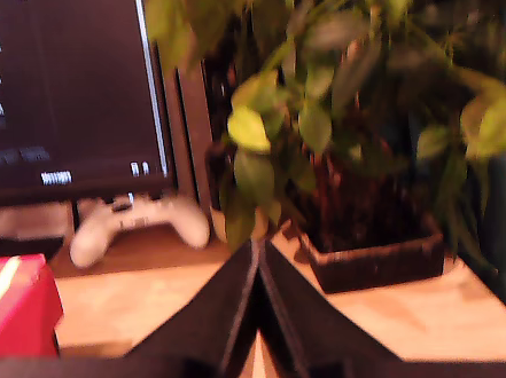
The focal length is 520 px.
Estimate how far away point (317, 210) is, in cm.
54.5
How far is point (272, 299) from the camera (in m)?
0.100
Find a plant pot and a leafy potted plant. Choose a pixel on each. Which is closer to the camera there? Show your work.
Plant pot: pixel (414, 259), depth ≈ 48.1 cm
Leafy potted plant: pixel (350, 18), depth ≈ 42.9 cm
Compare the depths: 42.9 < 48.1
Answer: leafy potted plant
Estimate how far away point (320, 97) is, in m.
0.435
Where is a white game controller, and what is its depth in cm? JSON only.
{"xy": [177, 211], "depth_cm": 61.7}
